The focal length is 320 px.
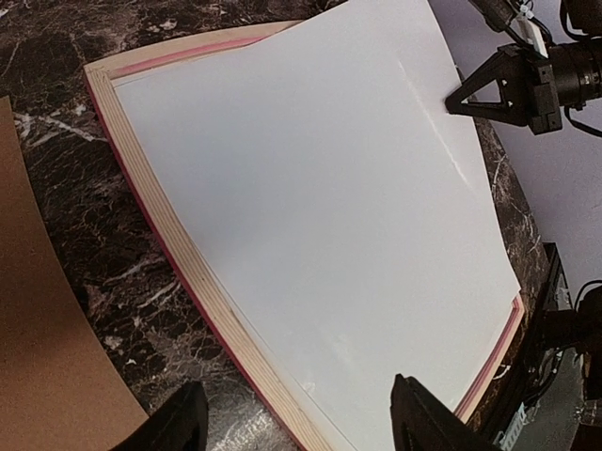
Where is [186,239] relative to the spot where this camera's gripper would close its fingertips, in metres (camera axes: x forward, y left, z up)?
(0.087, 0.063, 0.047)

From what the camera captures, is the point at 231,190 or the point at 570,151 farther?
the point at 570,151

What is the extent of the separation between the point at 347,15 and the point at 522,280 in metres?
0.437

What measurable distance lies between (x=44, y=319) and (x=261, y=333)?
13.9cm

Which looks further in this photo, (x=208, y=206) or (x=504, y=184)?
(x=504, y=184)

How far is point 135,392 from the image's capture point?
0.524 feet

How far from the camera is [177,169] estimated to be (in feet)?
0.667

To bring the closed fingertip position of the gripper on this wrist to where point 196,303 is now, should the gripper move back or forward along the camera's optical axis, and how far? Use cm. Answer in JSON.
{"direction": "forward", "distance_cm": 8.6}

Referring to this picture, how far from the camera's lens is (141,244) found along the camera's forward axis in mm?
183

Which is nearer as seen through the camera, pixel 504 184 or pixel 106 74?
pixel 106 74

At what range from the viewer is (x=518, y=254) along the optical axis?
41.1 centimetres

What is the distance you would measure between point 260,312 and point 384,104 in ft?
0.732

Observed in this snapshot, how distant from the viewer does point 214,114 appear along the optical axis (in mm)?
224

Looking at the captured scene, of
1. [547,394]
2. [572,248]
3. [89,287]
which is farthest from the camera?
[572,248]

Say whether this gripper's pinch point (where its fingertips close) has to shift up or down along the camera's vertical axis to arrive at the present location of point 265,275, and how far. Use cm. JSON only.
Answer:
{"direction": "up", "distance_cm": 2.1}

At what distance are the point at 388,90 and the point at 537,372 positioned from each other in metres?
0.473

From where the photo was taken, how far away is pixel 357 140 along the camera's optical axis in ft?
0.912

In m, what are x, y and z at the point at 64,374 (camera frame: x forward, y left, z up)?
(0.139, 0.131, -0.085)

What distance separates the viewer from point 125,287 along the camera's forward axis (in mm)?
173

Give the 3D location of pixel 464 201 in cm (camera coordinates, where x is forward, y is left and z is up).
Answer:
(33.3, -19.6, 2.9)

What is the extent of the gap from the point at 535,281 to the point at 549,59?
387mm

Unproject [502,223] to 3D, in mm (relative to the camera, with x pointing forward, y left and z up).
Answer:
(400, -304, 5)

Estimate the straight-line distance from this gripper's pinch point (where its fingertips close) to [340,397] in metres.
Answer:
0.154

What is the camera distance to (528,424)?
0.352 metres

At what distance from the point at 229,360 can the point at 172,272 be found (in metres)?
0.066

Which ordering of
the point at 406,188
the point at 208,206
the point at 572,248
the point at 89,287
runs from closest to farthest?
the point at 89,287 → the point at 208,206 → the point at 406,188 → the point at 572,248

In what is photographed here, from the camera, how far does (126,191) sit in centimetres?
18.4
